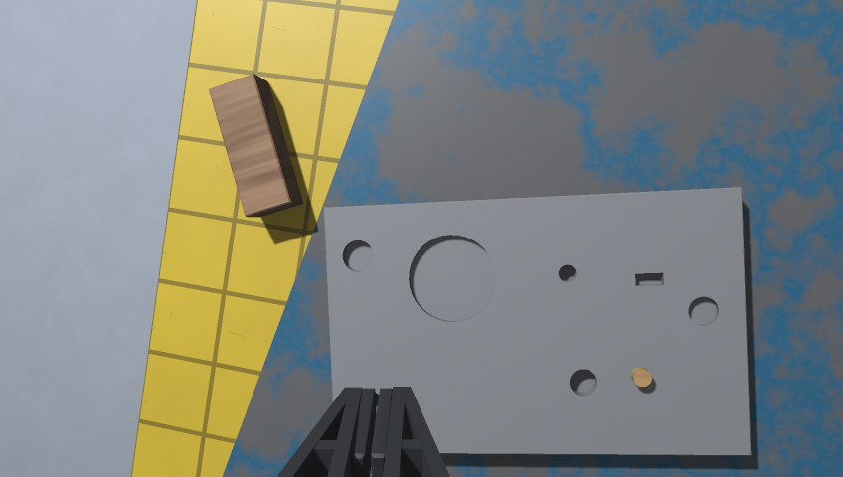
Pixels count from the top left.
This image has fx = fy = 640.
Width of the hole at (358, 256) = 1.7 centimeters
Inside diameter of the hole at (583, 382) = 1.4 centimeters
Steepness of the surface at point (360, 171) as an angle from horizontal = 0°
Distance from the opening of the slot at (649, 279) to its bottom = 0.6 centimeters
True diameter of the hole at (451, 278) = 4.7 centimeters
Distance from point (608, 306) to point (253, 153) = 20.6 centimeters
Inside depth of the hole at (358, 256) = 0.5 centimeters
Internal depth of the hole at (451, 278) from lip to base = 0.4 centimeters
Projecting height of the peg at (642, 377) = 0.6 centimeters
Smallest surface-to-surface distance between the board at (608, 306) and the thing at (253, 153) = 1.6 centimeters
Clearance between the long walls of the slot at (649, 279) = 0.6 centimeters
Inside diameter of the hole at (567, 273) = 0.9 centimeters
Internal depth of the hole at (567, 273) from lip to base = 0.9 centimeters
